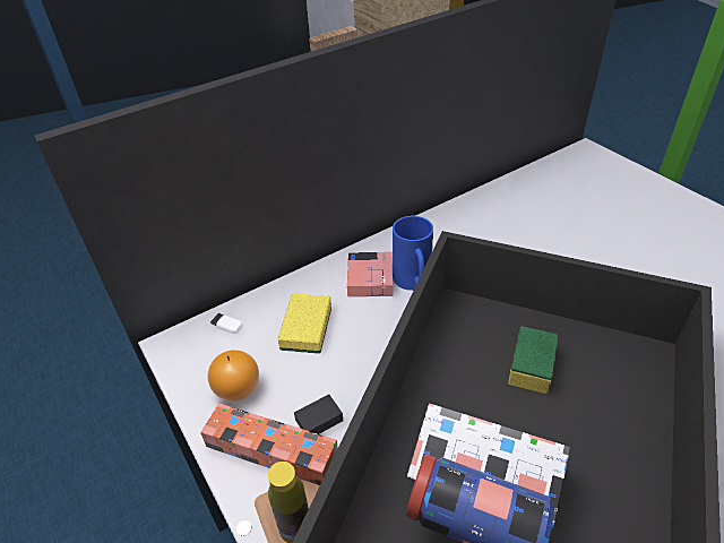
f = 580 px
straight-line distance the jar at 477,506 to the plug at 226,324 (cm): 52.9
the jar at 477,506 camera range (cm): 61.9
the block at 319,415 observed depth (cm): 83.4
closer one (the bottle at 286,499, the plug at 226,324): bottle
viewer distance to pixel 494,450 (cm): 71.5
pixel 554,15 depth from viewpoint (cm): 113.5
3D dist the block at 319,415 to the bottle at 286,499 (cm): 19.0
